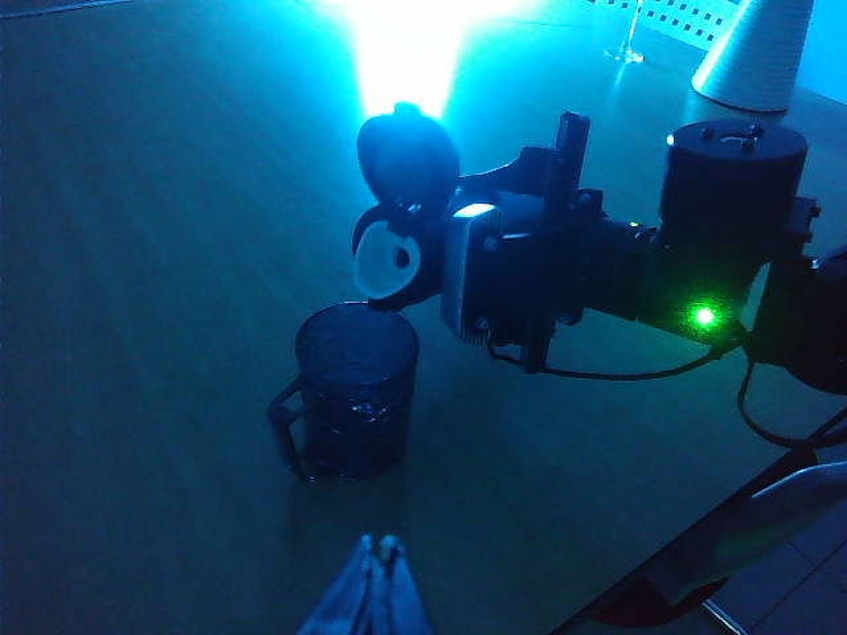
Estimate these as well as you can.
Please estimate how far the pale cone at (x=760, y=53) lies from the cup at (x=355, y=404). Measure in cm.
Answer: Straight line: 96.8 cm.
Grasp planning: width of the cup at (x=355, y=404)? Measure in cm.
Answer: Around 7.9 cm across.
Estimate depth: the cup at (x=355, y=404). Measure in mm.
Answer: Roughly 365 mm.
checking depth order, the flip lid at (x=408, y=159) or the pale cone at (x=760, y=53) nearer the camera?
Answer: The flip lid is closer.
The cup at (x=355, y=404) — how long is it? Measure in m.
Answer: Roughly 0.121 m.
